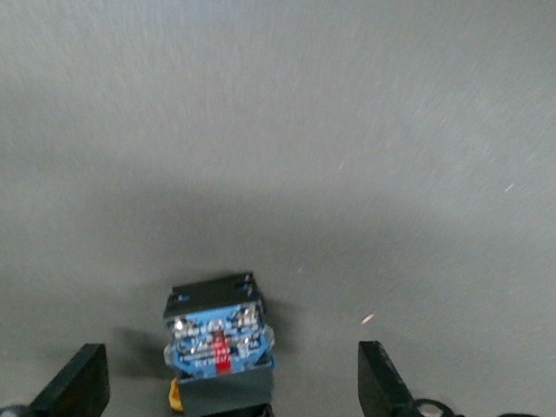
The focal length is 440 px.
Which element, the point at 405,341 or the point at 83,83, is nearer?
the point at 83,83

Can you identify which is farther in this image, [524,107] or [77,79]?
[524,107]

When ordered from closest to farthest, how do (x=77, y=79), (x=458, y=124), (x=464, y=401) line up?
(x=77, y=79) → (x=458, y=124) → (x=464, y=401)

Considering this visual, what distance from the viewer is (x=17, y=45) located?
14.0cm

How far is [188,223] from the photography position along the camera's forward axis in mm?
161

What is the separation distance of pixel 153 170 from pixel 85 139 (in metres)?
0.026

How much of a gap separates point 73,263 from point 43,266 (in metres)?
0.011

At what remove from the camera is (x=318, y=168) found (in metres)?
0.163

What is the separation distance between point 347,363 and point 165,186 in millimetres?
105

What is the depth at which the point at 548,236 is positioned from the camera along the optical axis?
18.3cm

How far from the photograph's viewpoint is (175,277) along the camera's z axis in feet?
0.541

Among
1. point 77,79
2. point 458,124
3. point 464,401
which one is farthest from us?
point 464,401

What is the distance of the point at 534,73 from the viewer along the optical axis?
0.167 meters

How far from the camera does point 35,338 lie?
6.40 inches

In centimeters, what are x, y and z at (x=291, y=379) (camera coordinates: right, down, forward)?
(0.5, 7.2, 18.2)

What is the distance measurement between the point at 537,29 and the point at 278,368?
165 mm

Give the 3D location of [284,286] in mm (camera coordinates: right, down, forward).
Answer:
(3, 31, 172)

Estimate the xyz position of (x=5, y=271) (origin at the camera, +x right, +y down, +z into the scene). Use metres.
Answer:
(-0.101, 0.023, 0.155)

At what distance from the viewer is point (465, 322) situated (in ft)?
0.612

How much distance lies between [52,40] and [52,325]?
104mm

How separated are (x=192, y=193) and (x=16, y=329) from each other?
0.281ft

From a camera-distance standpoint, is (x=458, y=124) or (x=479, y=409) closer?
(x=458, y=124)

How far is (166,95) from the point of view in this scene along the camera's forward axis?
0.150 m
